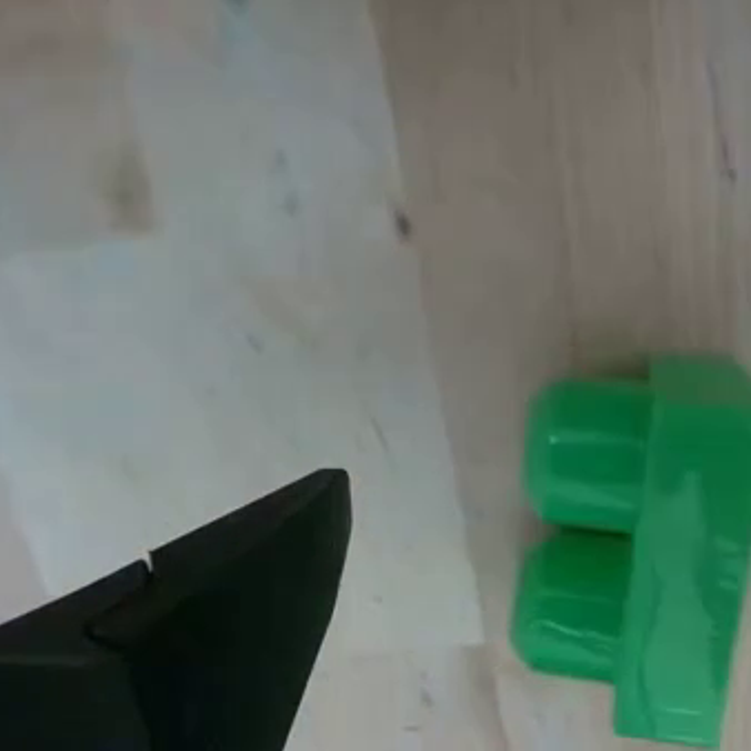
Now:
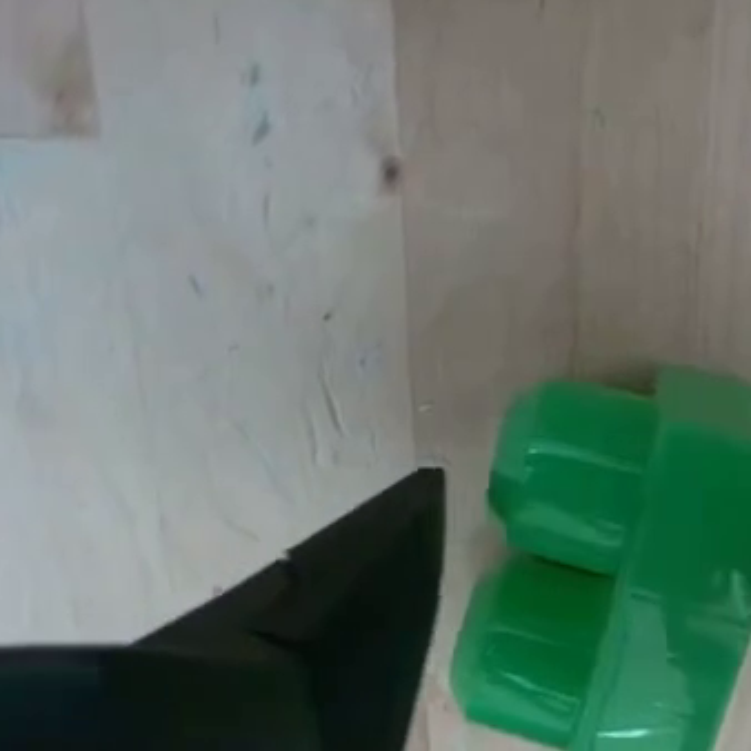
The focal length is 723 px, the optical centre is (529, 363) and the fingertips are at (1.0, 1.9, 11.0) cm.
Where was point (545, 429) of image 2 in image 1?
[560, 420]
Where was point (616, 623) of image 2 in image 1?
[638, 572]
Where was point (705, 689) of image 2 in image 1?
[721, 614]
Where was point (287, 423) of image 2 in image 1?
[340, 444]
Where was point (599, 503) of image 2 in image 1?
[613, 475]
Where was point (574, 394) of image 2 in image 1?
[579, 388]
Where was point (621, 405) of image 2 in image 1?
[619, 392]
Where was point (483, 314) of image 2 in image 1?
[494, 331]
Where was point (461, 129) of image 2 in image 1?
[456, 183]
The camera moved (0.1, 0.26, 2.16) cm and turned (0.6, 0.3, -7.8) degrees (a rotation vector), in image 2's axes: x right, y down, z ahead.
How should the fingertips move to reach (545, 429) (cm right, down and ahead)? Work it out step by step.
Match in image 1: (560, 420)
Lens distortion: small
With the camera's turn undone = (560, 420) rotated by (-0.6, -0.3, 7.8) degrees = (548, 431)
Disparity in x = 548 - 545 = 3 px, too small to triangulate
Estimated depth ≈ 9.4 cm
Right of the camera = (x - centre x) * depth / focal length = (545 - 529) * 9.4 / 723 = 0.2 cm
Down from the camera = (y - centre y) * depth / focal length = (429 - 363) * 9.4 / 723 = 0.9 cm
From the fingertips = (right, down, depth) - fingertips = (0.2, 0.9, 9.4) - (1.0, 1.9, 11.0) = (-0.8, -1.0, -1.6) cm
Is that point where the fingertips would close? maybe
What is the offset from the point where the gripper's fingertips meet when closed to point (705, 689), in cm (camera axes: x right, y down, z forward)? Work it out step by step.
Match in image 1: (721, 614)
Lens distortion: small
With the camera's turn undone = (721, 614) rotated by (-0.6, -0.3, 7.8) degrees = (681, 646)
Disparity in y = 646 - 689 = -43 px
Pixels from centre = 646 - 363 = 283 px
Depth = (focal length * move down - pixels from centre * move ahead) / disparity = (723 * 0.26 - 283 * 2.16) / (-43) = (187.98 - 611.28) / (-43) = -423.3 / (-43) = 9.8 cm
Right of the camera = (x - centre x) * depth / focal length = (705 - 529) * 9.8 / 723 = 2.4 cm
Down from the camera = (y - centre y) * depth / focal length = (689 - 363) * 9.8 / 723 = 4.4 cm
From the fingertips = (right, down, depth) - fingertips = (2.4, 4.4, 9.8) - (1.0, 1.9, 11.0) = (1.4, 2.5, -1.2) cm
Is that point where the fingertips would close? no
